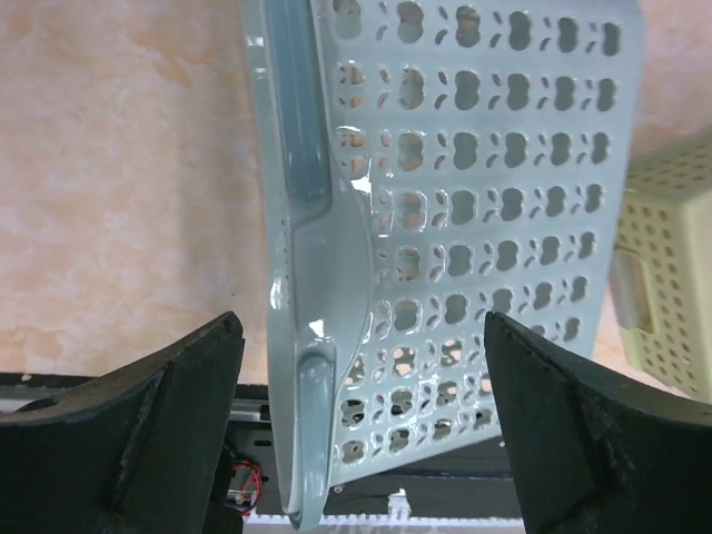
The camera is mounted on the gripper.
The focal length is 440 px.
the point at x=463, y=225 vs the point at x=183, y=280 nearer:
the point at x=463, y=225
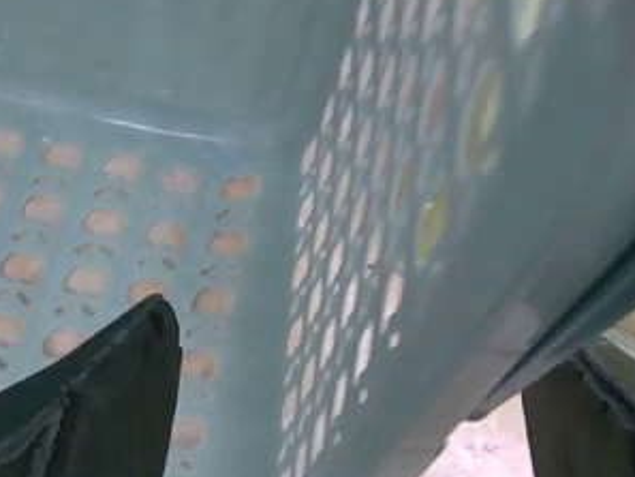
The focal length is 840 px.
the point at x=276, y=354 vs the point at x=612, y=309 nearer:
the point at x=612, y=309
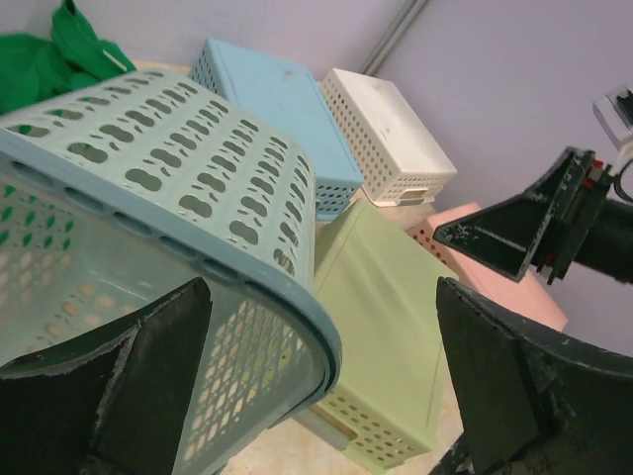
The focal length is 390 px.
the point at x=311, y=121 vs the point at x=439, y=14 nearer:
the point at x=311, y=121
